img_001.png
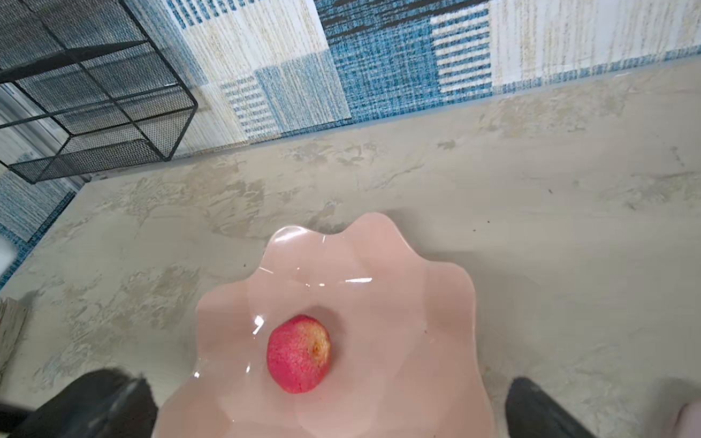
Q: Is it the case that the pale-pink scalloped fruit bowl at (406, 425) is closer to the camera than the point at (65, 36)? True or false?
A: True.
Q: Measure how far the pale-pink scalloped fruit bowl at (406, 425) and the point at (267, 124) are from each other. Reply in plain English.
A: approx 49.0 cm
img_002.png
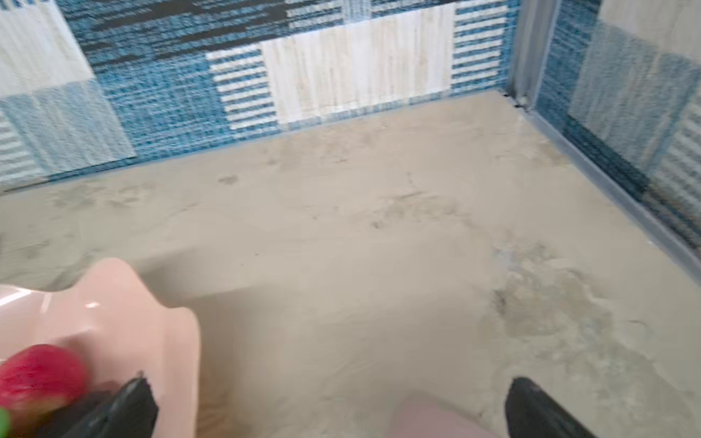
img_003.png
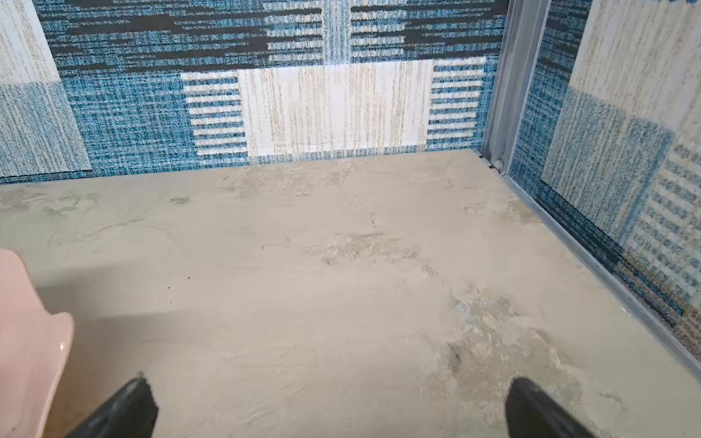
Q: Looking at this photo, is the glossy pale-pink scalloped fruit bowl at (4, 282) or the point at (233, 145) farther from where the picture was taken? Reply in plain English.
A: Farther: the point at (233, 145)
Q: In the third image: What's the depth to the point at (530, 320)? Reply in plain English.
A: Approximately 27.6 cm.
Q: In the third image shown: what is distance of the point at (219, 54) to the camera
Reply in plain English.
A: Somewhere near 42.6 cm.
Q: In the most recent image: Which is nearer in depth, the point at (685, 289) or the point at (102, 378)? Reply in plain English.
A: It's the point at (102, 378).
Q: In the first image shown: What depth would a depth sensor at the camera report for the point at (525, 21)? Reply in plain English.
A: That's 45.0 cm.
